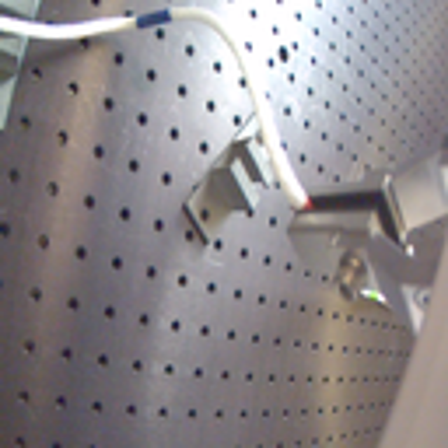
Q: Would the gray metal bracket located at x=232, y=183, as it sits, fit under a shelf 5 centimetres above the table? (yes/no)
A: Yes.
